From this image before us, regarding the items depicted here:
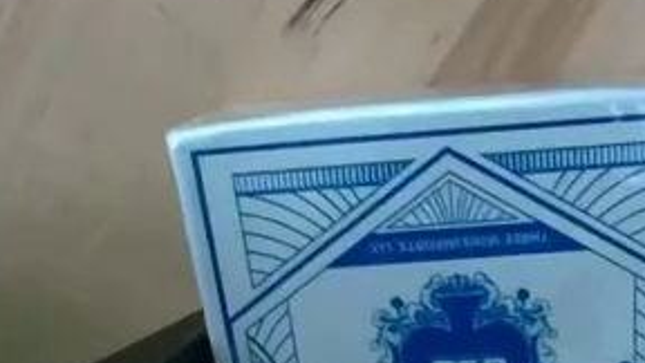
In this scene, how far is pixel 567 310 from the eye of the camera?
87mm

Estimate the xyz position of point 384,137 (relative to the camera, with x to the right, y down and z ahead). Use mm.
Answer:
(7, -5, 84)

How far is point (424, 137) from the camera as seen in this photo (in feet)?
0.27

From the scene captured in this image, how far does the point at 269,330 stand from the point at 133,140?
37 mm

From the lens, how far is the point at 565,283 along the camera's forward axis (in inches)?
3.40

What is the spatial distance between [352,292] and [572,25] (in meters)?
0.05

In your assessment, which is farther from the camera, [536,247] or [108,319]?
[108,319]

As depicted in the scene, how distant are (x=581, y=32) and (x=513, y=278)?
0.04 metres

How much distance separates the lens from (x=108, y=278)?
0.12m

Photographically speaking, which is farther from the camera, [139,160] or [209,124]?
[139,160]

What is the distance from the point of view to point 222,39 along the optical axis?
105mm

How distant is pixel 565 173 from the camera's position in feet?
0.27

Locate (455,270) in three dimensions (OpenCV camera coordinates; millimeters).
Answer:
(16, 11, 88)

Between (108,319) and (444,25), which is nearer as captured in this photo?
(444,25)

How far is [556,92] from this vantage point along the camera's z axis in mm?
82

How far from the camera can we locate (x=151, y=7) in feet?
0.35
